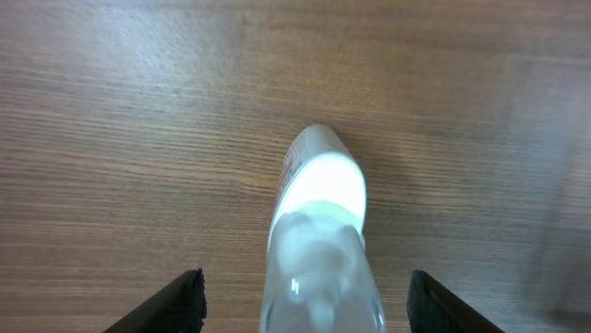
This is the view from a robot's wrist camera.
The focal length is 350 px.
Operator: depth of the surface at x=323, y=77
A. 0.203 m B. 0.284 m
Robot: A.
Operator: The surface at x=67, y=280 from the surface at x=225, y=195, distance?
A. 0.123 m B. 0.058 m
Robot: A.
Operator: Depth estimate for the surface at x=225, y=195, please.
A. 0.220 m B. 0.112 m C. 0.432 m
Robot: A.
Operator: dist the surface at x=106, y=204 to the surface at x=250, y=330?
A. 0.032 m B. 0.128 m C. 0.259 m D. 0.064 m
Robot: B.
